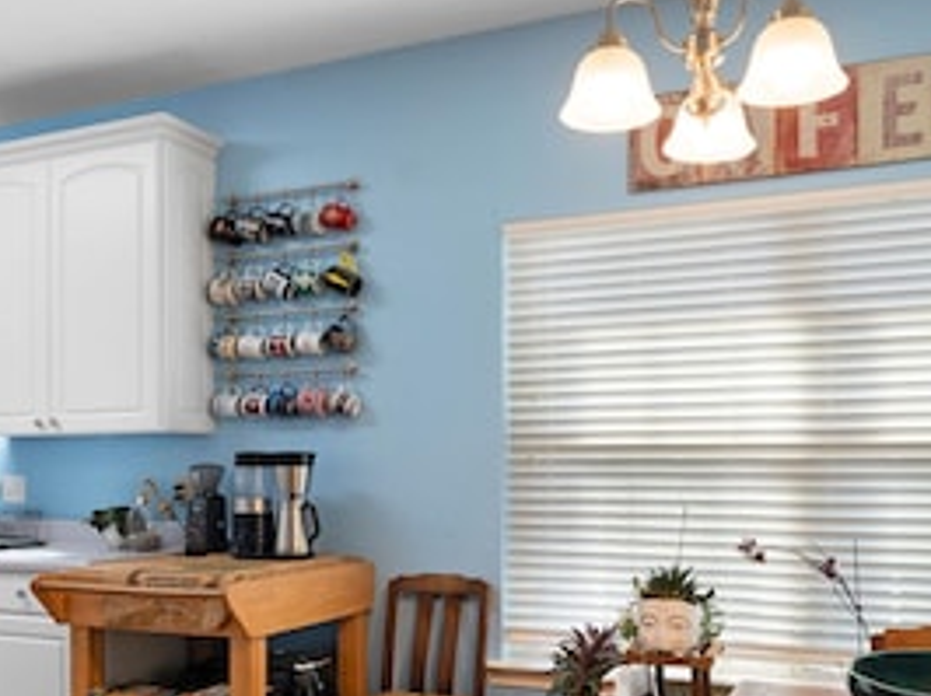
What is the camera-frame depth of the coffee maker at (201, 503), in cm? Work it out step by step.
Edge pixels: (202, 462), (208, 554)
Physical size parallel to the image plane ~ 33.1 cm
Size in the image = sqrt((208 - 202)**2 + (554 - 462)**2) = 92 px
Focal length ~ 1030 px
Distance from the camera = focal length * physical size / size in the image = 1030 * 33.1 / 92 = 370.6 cm
